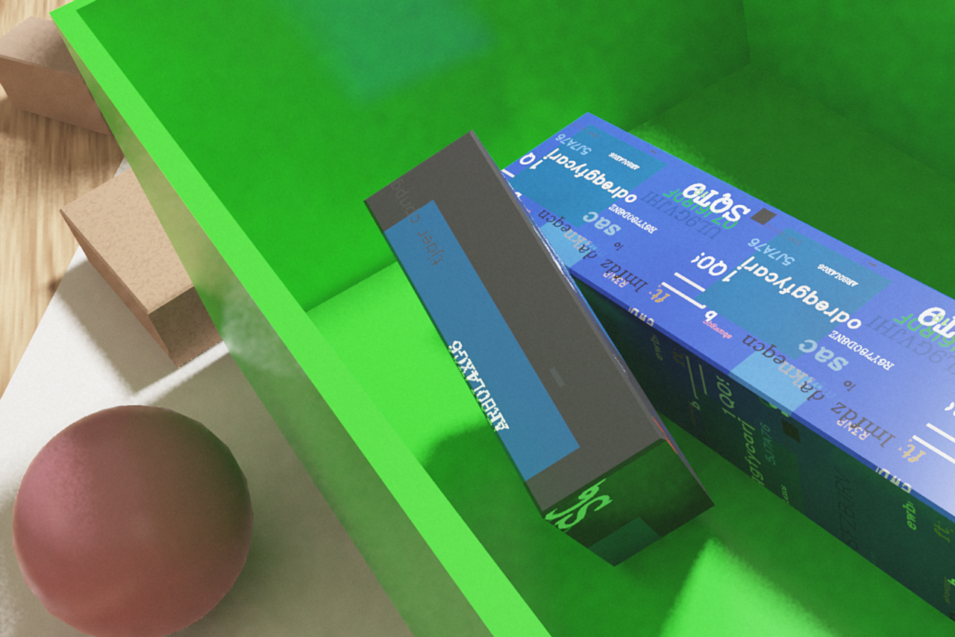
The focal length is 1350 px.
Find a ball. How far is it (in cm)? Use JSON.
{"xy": [132, 522], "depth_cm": 30.1}
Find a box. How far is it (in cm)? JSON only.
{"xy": [536, 356], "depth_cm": 26.2}
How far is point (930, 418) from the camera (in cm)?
27.7
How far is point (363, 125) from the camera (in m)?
0.387
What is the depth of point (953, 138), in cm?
37.0
